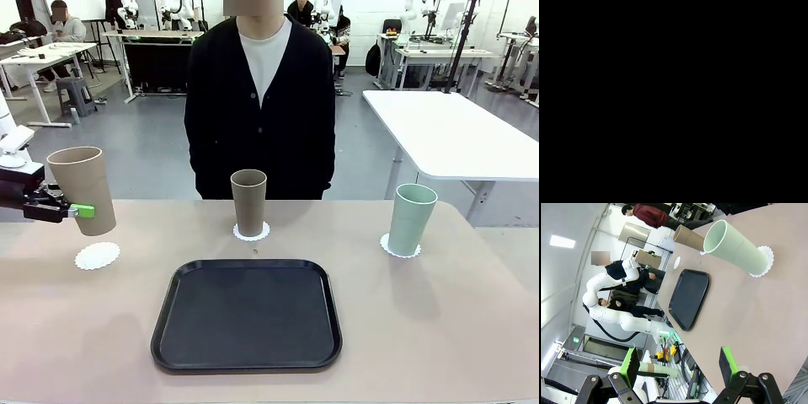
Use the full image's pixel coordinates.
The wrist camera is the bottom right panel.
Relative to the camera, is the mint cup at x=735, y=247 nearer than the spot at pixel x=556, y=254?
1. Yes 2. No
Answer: 1
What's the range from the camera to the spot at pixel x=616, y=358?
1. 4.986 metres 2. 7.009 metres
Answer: 1
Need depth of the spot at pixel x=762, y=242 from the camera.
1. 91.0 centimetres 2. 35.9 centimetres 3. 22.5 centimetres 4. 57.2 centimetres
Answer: 2
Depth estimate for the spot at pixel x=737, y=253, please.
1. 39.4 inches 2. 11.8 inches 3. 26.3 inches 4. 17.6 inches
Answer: 2
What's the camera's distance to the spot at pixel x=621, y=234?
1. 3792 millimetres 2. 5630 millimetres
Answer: 1
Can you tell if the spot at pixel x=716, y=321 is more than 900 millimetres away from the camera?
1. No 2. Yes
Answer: 1
